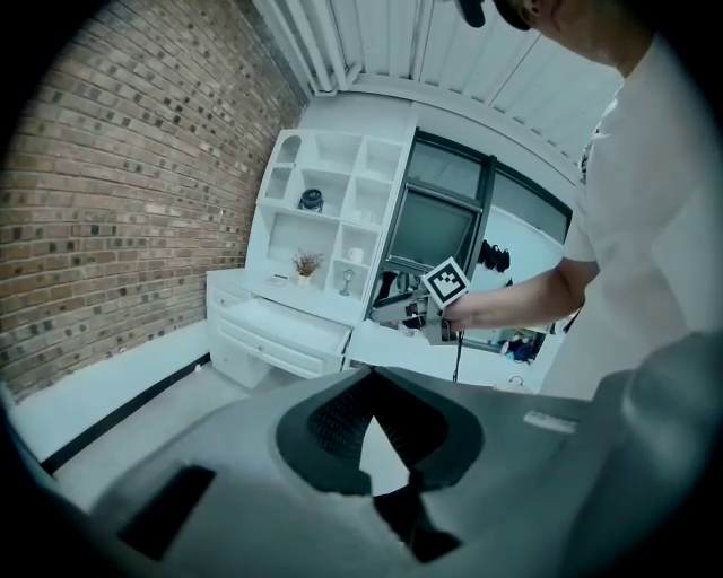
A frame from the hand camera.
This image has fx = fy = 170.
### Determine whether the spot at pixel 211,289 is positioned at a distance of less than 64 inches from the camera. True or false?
True.

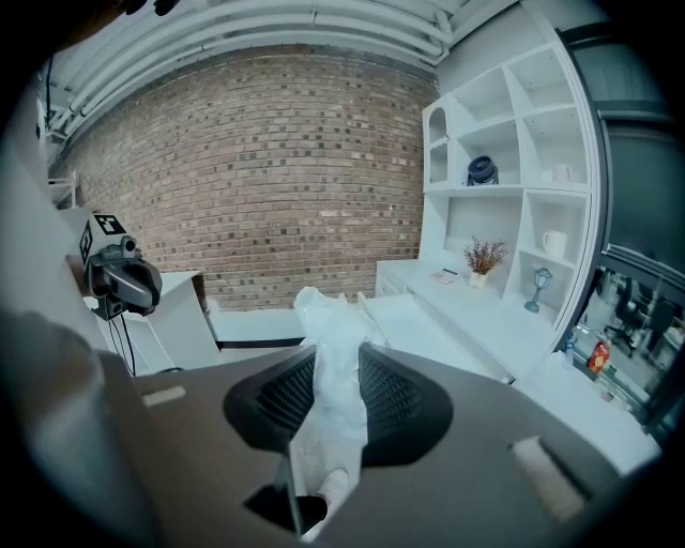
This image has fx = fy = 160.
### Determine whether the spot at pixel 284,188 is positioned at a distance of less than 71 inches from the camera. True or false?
True.

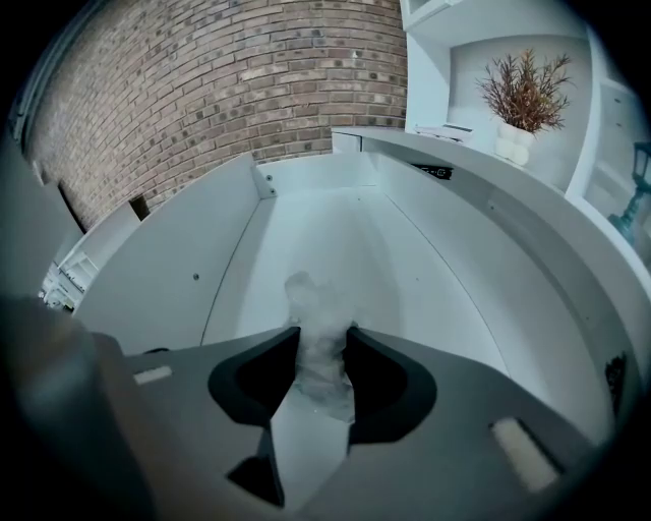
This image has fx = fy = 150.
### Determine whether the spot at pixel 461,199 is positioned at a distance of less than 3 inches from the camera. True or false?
False.

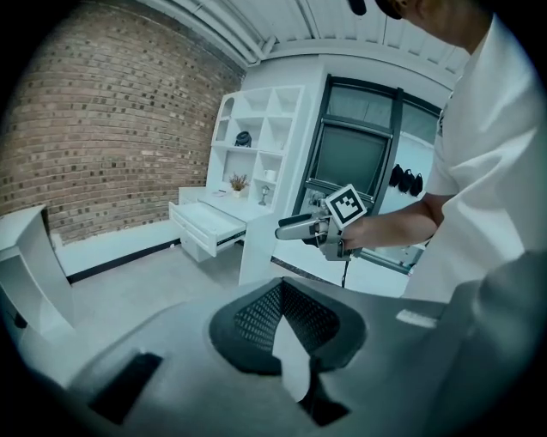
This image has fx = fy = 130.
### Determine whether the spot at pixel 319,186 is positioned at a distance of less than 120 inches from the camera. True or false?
True.

